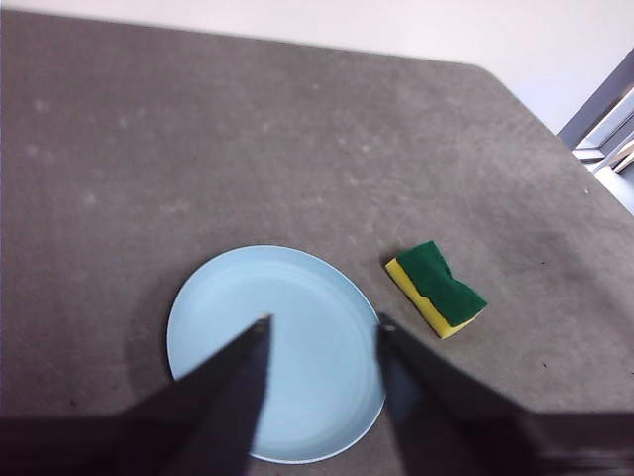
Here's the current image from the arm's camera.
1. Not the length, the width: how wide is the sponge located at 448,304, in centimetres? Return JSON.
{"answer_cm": 5.3}
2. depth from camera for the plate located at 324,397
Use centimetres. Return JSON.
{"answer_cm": 39.6}
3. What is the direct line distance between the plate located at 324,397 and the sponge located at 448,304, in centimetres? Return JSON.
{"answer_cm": 17.0}
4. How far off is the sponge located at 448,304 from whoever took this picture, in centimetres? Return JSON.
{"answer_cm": 47.9}
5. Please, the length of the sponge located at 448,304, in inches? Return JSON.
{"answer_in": 4.0}
